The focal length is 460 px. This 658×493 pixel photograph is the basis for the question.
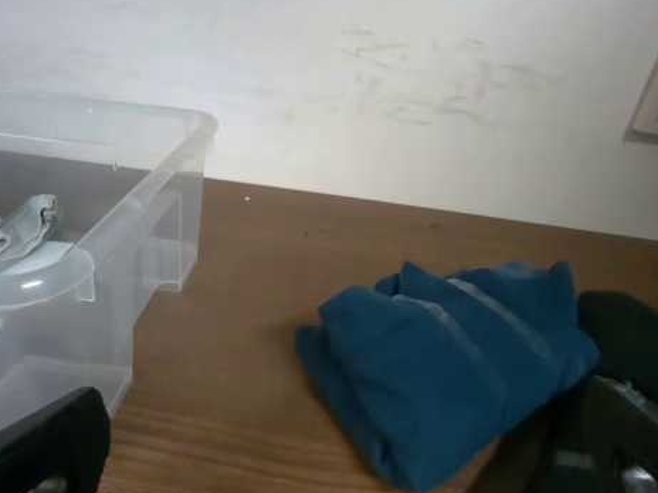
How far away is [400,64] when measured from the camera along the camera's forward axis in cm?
54.5

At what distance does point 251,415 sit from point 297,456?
0.042 meters

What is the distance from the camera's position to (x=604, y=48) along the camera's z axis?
514 millimetres

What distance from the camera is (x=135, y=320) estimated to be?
1.160 ft

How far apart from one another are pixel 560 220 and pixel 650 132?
0.478 ft

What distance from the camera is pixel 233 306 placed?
1.309 feet

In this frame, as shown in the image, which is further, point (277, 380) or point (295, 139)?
point (295, 139)

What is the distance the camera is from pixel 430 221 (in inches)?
23.64

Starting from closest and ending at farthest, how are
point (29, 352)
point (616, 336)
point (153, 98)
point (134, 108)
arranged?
point (29, 352) < point (616, 336) < point (134, 108) < point (153, 98)

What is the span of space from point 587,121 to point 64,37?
653 millimetres

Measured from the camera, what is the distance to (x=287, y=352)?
35.8cm

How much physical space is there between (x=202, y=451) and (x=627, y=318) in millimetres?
347

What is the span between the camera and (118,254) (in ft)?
0.757

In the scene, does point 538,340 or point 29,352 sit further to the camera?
point 538,340

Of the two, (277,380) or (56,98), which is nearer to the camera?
(277,380)

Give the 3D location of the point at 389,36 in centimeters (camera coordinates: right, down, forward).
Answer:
(7.0, -24.4, 53.0)

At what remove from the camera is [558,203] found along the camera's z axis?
616 millimetres

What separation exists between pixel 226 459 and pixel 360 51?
0.459m

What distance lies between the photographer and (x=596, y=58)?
0.520 m

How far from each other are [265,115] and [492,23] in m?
0.289

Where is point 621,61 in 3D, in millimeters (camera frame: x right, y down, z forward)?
(333, -211, 519)

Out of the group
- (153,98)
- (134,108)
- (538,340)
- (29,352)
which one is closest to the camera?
(29,352)

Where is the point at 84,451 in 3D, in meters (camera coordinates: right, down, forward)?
(-0.044, 0.037, 0.082)
